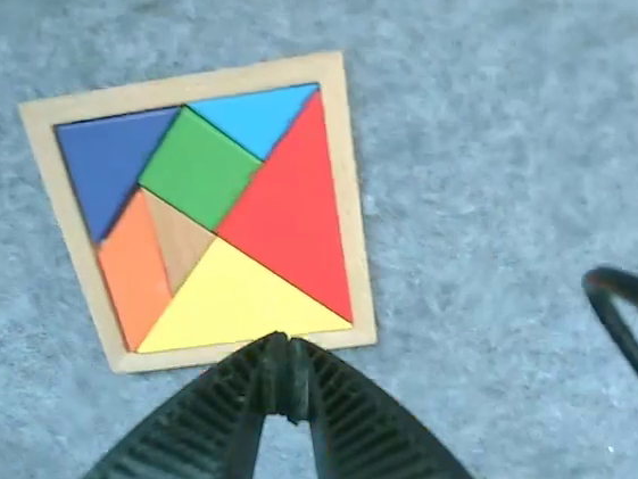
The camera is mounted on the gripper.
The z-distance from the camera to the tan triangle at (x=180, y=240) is 0.205 meters.
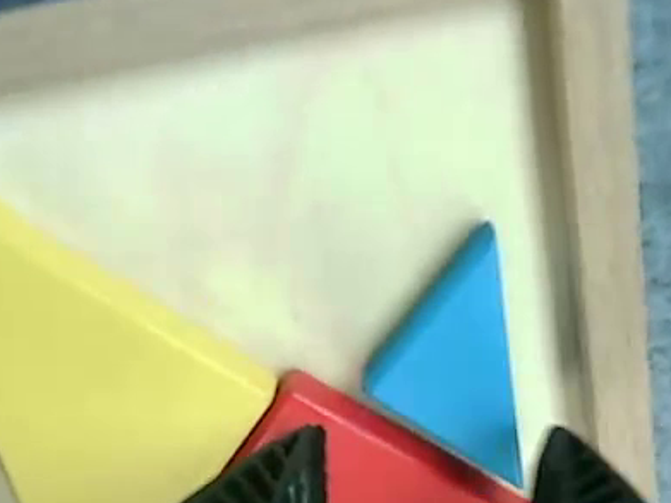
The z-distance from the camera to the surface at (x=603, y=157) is 0.113 meters.
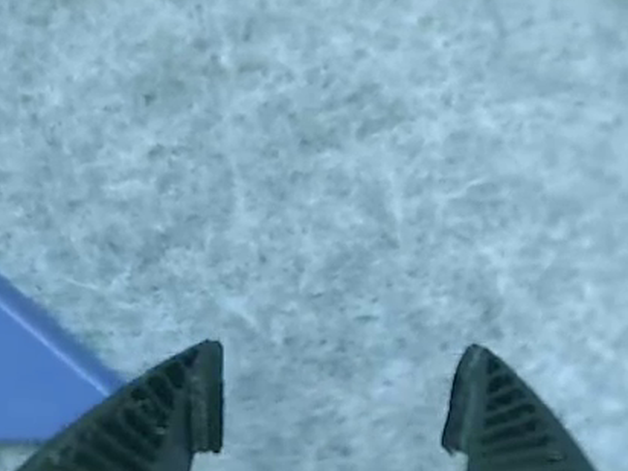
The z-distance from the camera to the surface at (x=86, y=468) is 0.090 meters.
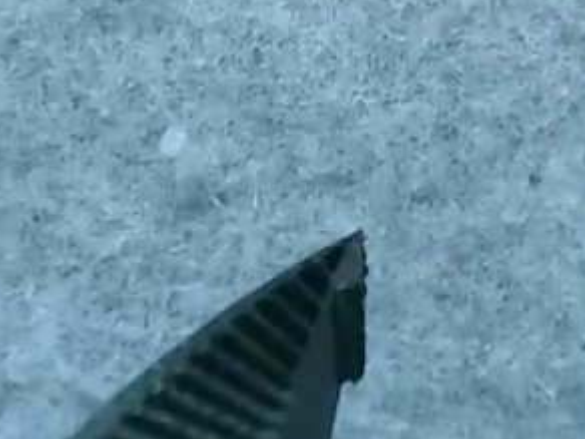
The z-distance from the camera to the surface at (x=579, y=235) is 0.142 meters.
